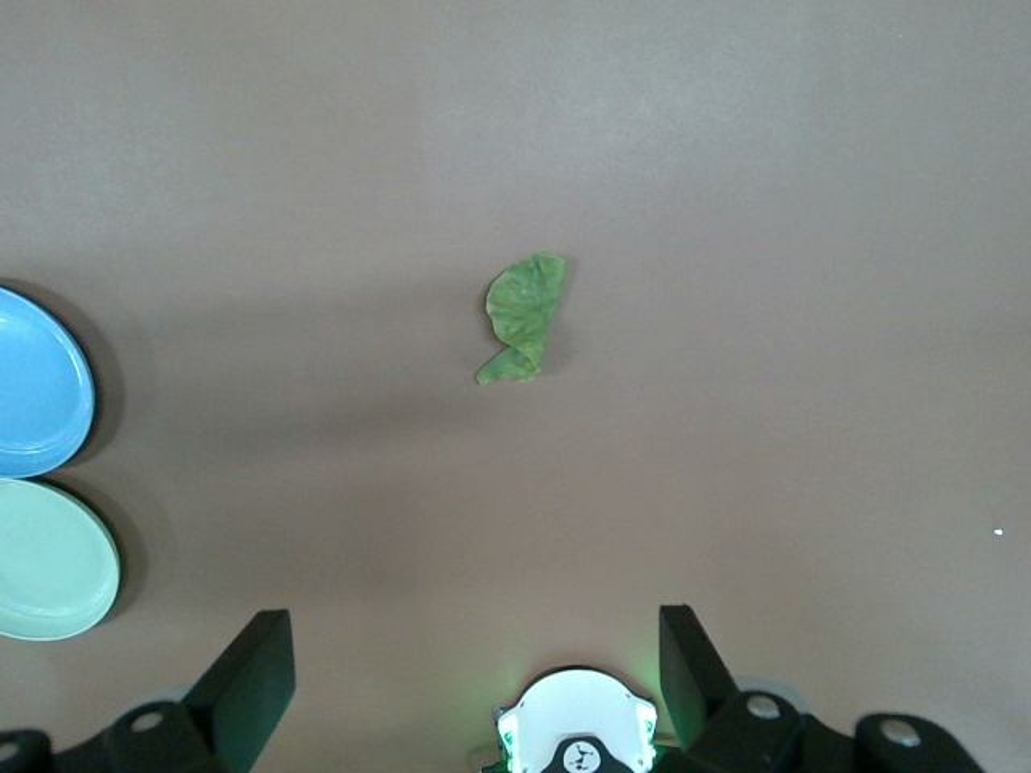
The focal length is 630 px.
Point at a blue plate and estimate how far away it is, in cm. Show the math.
Location: (44, 371)
Edge pixels: (47, 313), (47, 471)
Size in the image = 471 - 313 = 158 px
Physical size ≈ 16.0 cm
Distance = focal length · physical size / size in the image = 630 · 16.0 / 158 = 63.8 cm
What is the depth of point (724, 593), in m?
0.700
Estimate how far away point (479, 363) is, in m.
0.615
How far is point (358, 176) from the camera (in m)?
0.558
